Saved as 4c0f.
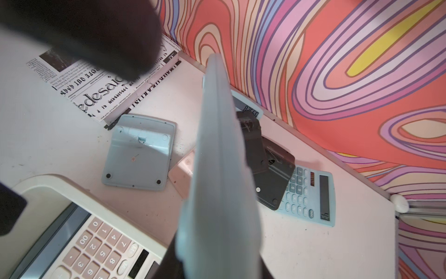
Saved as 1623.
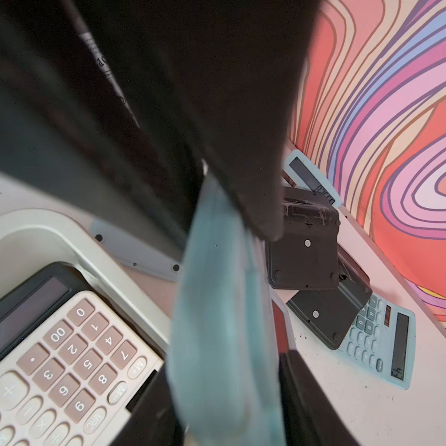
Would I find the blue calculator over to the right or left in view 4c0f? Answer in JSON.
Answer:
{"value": "right"}
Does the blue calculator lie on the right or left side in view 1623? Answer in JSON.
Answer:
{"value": "right"}
